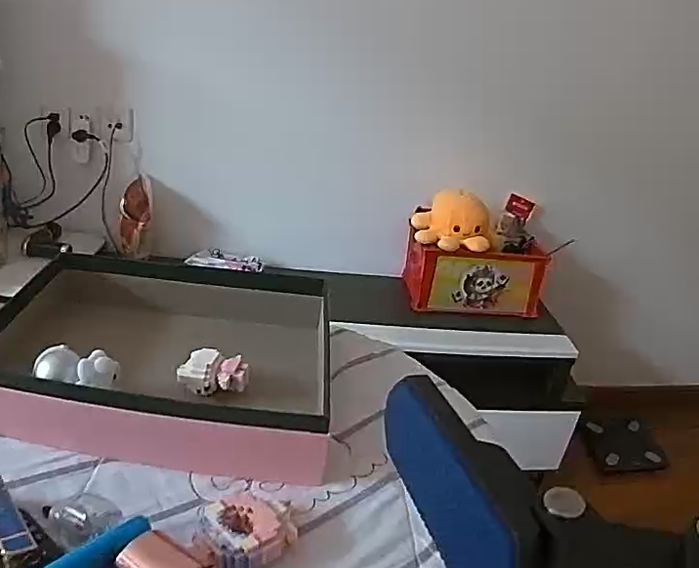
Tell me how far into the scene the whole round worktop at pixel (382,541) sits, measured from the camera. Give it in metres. 0.4m
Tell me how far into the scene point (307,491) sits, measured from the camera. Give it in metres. 0.4m
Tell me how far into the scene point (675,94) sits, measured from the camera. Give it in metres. 1.5m
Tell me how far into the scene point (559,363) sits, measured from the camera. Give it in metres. 1.3m
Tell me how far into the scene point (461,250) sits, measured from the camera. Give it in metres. 1.4m
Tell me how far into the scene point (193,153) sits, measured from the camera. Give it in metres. 1.4m
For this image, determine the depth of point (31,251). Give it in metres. 1.3m
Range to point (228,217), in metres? 1.5m
